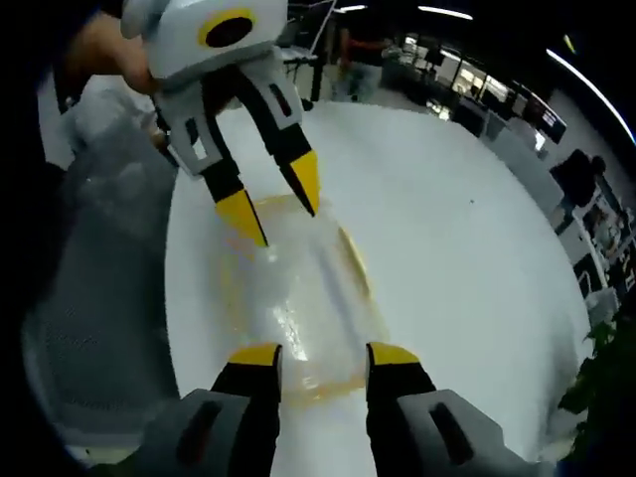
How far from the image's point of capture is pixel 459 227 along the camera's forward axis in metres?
0.329

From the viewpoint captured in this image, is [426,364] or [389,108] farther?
[389,108]

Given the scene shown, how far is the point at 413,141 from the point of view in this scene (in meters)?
0.494

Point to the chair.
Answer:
[99, 258]

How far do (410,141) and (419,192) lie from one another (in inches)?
8.97

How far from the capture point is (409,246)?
28.6 cm

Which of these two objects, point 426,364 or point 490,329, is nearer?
point 426,364

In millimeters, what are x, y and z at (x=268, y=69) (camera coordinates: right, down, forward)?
(-34, -115, 100)

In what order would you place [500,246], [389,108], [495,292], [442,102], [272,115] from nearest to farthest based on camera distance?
[272,115] < [495,292] < [500,246] < [389,108] < [442,102]

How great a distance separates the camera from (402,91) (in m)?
3.457

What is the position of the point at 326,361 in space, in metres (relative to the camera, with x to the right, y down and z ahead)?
(0.006, 0.122, 0.194)

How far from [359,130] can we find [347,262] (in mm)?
378

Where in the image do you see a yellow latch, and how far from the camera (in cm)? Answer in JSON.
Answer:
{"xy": [350, 260], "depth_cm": 26.2}

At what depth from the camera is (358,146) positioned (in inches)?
16.49

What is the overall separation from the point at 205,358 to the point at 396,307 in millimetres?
226

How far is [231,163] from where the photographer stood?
0.388ft

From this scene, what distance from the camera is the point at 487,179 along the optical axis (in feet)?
1.578

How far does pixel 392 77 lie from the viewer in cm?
316.8

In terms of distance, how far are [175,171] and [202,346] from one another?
12.78 inches
